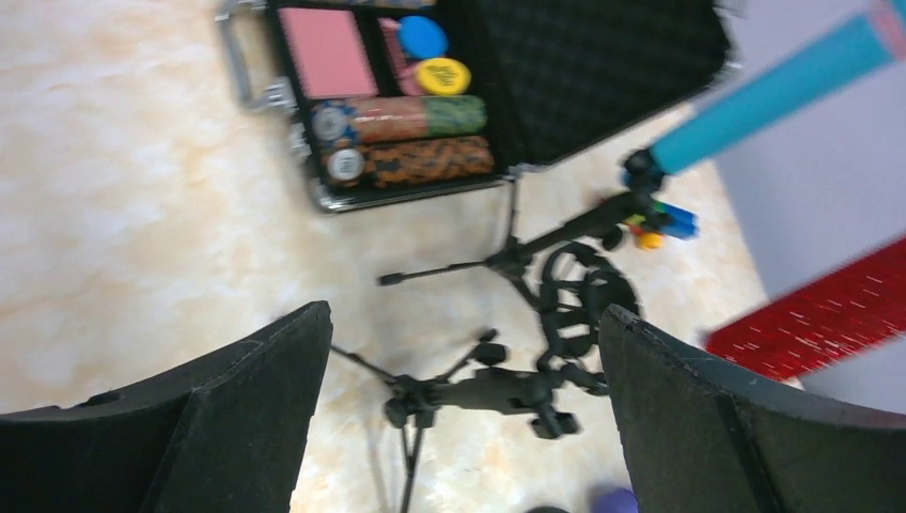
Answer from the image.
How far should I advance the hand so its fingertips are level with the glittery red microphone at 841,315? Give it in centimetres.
3.4 centimetres ahead.
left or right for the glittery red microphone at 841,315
That's right.
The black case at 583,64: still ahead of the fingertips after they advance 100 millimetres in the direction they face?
yes
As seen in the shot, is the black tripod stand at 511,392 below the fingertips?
Yes.
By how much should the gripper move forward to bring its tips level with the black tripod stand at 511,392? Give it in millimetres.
Approx. 18 millimetres.
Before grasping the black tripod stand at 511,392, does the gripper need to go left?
no
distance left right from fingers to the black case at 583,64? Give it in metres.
Around 0.120 metres right.
